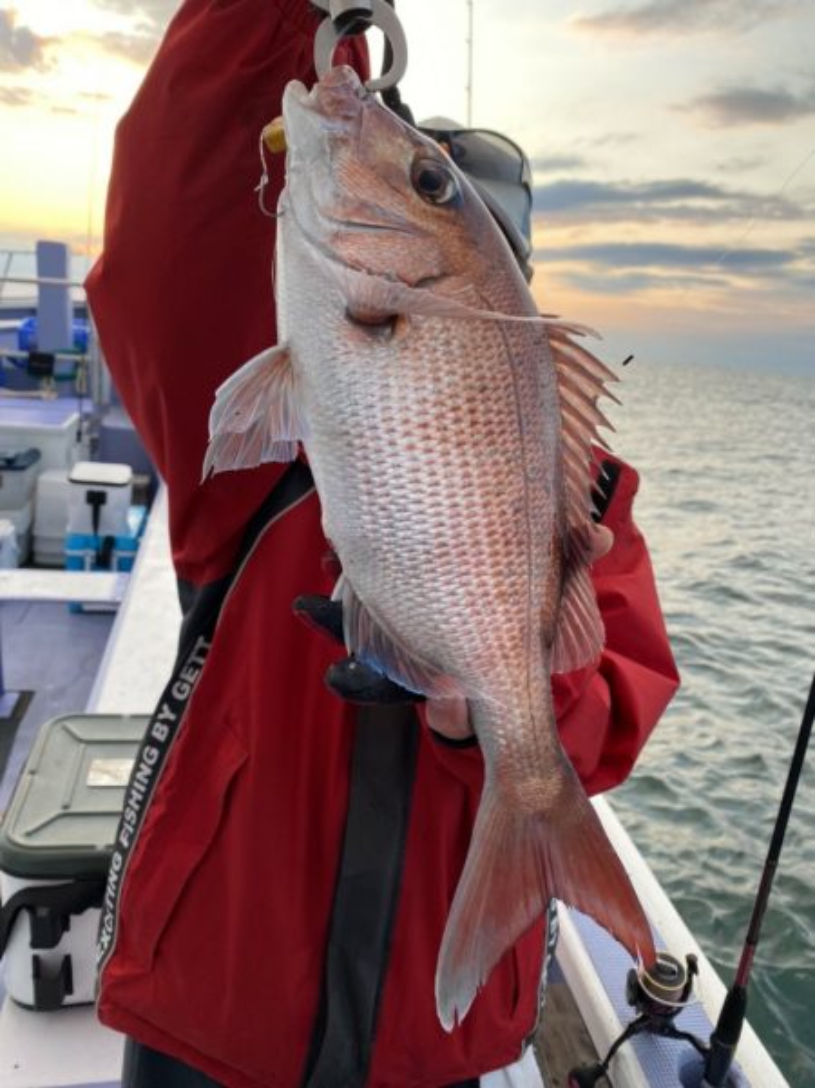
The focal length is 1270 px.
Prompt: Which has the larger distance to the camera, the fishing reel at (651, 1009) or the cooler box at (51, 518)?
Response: the cooler box

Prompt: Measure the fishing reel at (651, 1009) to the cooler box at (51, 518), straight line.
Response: around 2.03 m

